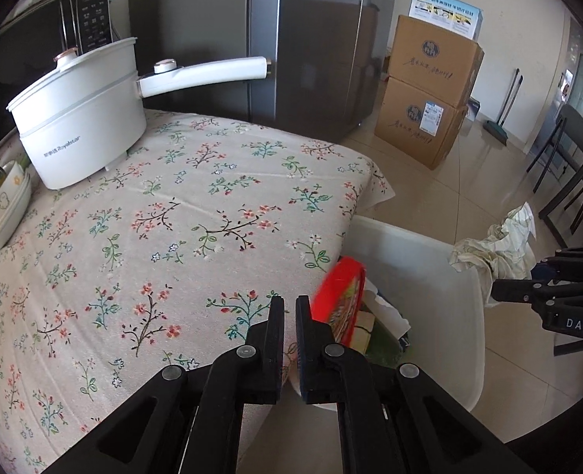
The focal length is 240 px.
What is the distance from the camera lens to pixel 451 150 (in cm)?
110.4

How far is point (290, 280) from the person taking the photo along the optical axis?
0.596 ft

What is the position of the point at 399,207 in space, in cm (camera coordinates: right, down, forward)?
(35.2, -9.7, 72.9)

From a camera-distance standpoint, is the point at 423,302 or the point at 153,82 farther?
the point at 423,302

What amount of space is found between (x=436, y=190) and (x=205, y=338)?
0.961 m

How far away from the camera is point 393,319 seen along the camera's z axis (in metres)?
0.247

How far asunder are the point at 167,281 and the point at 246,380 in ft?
0.450

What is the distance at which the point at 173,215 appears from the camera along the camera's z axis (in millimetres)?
217

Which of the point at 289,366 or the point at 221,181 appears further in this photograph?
the point at 221,181

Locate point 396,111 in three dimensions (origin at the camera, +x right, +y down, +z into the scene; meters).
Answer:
(0.454, -0.543, 0.873)

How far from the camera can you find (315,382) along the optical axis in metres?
0.066

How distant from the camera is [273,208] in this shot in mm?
229

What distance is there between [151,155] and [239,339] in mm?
284

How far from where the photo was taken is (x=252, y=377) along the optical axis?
0.225 feet

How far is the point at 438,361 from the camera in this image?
268mm

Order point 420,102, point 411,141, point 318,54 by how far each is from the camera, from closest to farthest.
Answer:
point 318,54, point 420,102, point 411,141

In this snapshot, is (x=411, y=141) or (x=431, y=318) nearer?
(x=431, y=318)

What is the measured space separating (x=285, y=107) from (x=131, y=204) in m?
0.374

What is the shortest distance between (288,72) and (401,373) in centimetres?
50.5

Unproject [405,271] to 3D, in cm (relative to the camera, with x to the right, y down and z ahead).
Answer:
(17.3, 5.2, 33.3)

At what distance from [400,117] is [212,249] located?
1017 mm

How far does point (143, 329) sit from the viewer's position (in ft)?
0.478

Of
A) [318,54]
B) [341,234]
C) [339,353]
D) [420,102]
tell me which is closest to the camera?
[339,353]
